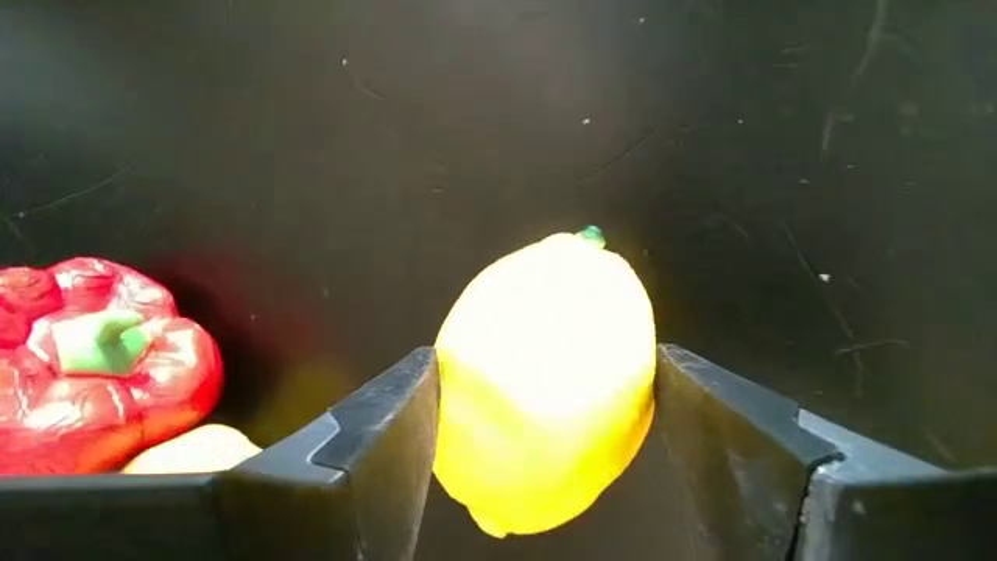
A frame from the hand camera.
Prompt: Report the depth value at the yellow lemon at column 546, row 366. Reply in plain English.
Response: Relative to the camera, the yellow lemon at column 546, row 366 sits at a depth of 9.7 centimetres.

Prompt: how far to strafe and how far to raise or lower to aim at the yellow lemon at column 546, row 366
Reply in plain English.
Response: The sideways and vertical offset from the gripper's axis to the yellow lemon at column 546, row 366 is 0.3 centimetres to the left and 0.6 centimetres up.

